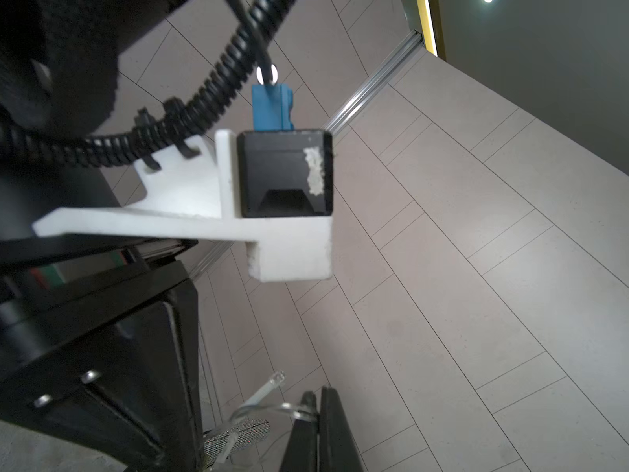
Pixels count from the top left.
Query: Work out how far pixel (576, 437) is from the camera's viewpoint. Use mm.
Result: Somewhere near 348 mm.
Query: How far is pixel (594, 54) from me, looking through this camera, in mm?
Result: The camera is 1317 mm from pixel (594, 54).
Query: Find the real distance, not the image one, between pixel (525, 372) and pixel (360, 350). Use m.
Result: About 0.28 m.
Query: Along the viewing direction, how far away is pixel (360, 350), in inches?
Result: Approximately 21 in.
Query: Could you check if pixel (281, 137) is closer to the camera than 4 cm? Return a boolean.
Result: False
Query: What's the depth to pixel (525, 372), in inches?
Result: 16 in or so.
